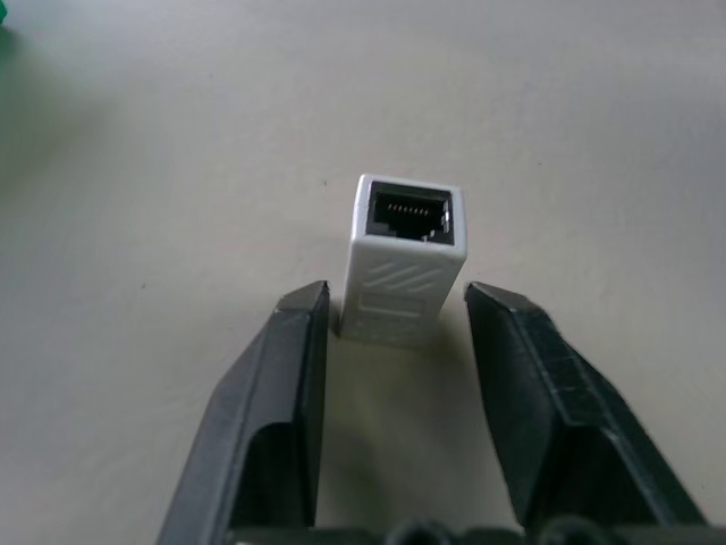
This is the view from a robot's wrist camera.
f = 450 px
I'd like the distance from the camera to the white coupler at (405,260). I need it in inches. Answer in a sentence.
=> In this image, the depth of the white coupler at (405,260) is roughly 3.4 in.
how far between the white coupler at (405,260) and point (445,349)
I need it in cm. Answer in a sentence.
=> The 3D distance between the white coupler at (405,260) and point (445,349) comes to 2.7 cm.
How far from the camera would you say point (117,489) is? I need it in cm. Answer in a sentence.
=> Measured from the camera, point (117,489) is 8.0 cm away.
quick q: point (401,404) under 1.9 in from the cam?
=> no
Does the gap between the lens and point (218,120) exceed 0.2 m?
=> no
